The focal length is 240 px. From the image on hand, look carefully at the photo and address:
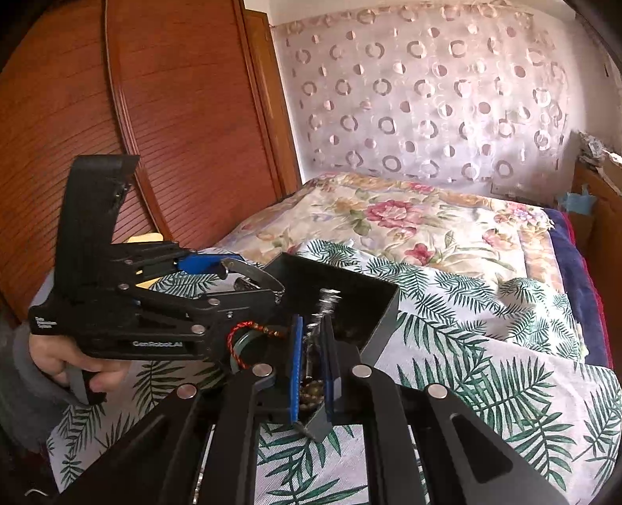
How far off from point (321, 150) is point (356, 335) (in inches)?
84.97

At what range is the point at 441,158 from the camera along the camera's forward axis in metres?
1.583

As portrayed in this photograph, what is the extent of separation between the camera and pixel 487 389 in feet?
0.442

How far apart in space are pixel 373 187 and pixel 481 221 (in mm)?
596

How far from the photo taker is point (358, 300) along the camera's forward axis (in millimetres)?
206

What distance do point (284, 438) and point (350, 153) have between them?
212.3cm

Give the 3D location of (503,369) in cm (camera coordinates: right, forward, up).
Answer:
(16.7, 14.2, -9.8)

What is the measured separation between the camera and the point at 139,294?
0.382 ft

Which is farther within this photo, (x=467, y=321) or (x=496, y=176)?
(x=496, y=176)

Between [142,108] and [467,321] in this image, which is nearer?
[467,321]

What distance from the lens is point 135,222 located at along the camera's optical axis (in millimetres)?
737

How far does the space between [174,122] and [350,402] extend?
1.048m

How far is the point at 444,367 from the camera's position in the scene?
166 millimetres

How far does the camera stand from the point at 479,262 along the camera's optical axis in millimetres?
637

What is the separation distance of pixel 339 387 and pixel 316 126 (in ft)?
7.365

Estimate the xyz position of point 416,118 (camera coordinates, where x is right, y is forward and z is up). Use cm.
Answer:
(78.8, 151.6, 101.8)

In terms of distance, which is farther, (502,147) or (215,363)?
(502,147)

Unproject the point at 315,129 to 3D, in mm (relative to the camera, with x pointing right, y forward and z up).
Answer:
(39, 2007, 1119)

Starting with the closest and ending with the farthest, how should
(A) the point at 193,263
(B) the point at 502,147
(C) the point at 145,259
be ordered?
(C) the point at 145,259 → (A) the point at 193,263 → (B) the point at 502,147

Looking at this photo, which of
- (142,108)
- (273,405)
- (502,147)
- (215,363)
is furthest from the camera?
(502,147)

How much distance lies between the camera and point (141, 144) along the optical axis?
66.2cm

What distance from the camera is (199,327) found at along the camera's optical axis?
0.363 ft

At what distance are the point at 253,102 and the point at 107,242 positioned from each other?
4.077 ft
